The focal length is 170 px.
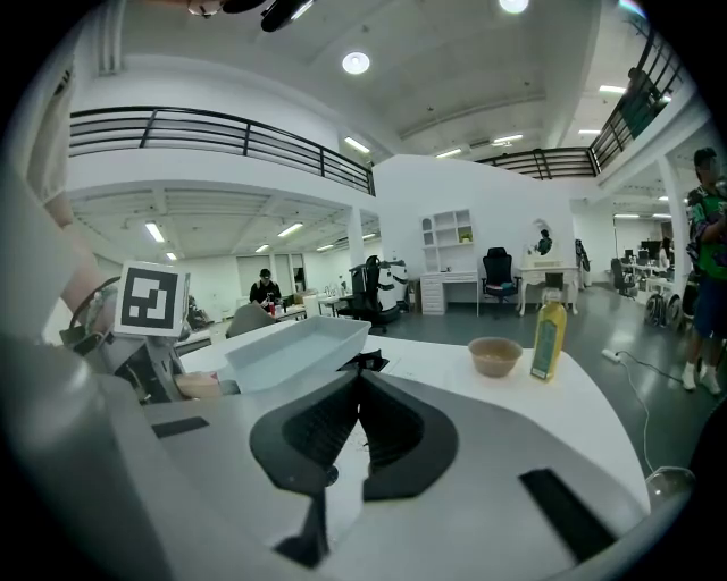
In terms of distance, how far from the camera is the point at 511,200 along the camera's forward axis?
7.585 ft

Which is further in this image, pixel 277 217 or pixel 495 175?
pixel 277 217

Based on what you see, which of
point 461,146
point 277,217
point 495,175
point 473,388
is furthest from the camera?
point 461,146

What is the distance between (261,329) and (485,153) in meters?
9.046

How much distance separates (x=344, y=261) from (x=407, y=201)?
484.2 cm

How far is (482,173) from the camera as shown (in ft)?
8.196

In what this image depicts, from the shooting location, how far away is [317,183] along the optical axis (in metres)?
2.751

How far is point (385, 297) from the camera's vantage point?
2.946 meters

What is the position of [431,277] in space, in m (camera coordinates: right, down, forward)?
(1.213, -0.195, 2.967)

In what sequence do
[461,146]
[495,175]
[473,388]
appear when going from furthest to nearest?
[461,146] → [495,175] → [473,388]

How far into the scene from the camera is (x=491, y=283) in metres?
2.658

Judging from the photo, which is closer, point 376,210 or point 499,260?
point 499,260

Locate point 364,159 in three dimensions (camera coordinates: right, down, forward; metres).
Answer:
(-0.001, -5.071, 5.774)

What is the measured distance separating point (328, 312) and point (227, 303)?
477.4 cm

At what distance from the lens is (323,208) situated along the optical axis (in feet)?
12.877

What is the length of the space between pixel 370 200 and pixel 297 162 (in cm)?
189.3

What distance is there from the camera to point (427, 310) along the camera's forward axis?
10.148 ft

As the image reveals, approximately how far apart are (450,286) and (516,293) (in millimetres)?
1300

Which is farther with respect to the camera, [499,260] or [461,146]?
[461,146]

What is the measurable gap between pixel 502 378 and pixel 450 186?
146.06 inches

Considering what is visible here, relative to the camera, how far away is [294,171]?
7.892 feet

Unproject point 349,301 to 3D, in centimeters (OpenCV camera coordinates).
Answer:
(-20.8, 18.4, 238.2)

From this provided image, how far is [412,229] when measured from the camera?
3484 mm
